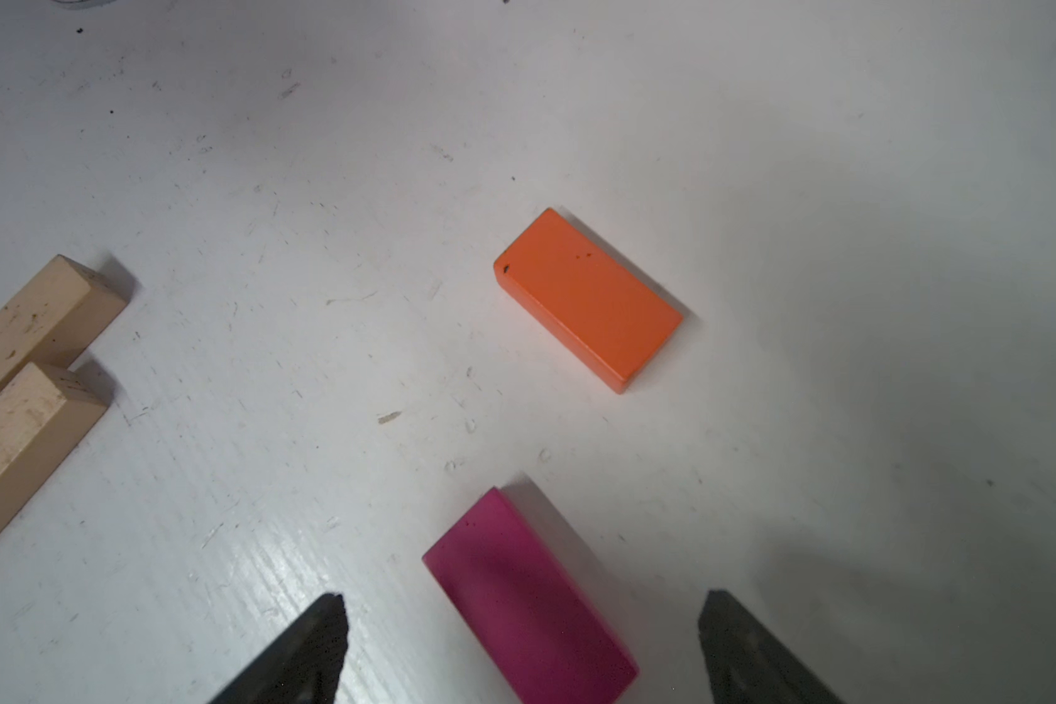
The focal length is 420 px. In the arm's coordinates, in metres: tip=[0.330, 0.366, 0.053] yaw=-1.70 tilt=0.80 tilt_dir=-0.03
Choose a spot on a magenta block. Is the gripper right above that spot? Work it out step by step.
Magenta block: pixel (529, 618)
Spot straight below the gripper: (535, 598)
Offset right in the image ~ -0.002 m
Offset up in the image ~ -0.005 m
Image right, in the arm's axes = (cos(yaw), sin(yaw)) = (cos(-1.70), sin(-1.70)) = (-0.129, -0.992)
Image up, in the arm's axes = (-sin(yaw), cos(yaw)) = (0.992, -0.129)
Move = offset right * image right + offset up * image up = -0.002 * (-0.129, -0.992) + (-0.005) * (0.992, -0.129) = (-0.005, 0.003) m
Goal = tip + move = (0.330, 0.366) + (-0.005, 0.003) = (0.325, 0.369) m
Distance to move = sqrt((-0.005)**2 + 0.003**2) = 0.006 m
Lined up (within 0.02 m)? 0.006 < 0.02, so yes
